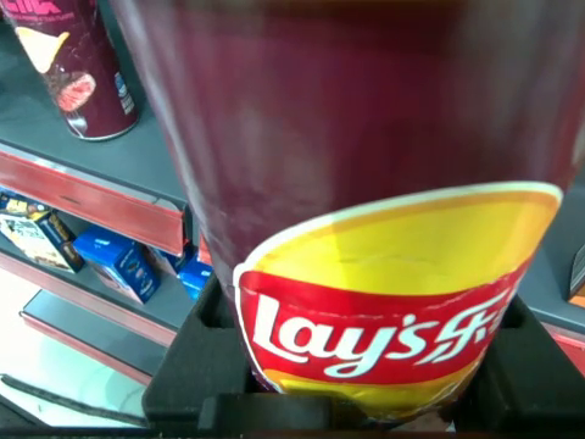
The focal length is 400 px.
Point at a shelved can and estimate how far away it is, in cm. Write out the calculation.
Pixel: (65, 62)
Endpoints: (43, 76), (109, 39)
Span in pixels = sqrt((109 - 43)^2 + (76 - 39)^2) = 76 px
Physical span: about 6.0 cm
Depth = focal length * physical span / span in pixels = 400 * 6.0 / 76 = 31.6 cm
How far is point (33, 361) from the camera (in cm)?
114.8
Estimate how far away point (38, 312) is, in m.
1.157
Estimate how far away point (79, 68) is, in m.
0.320
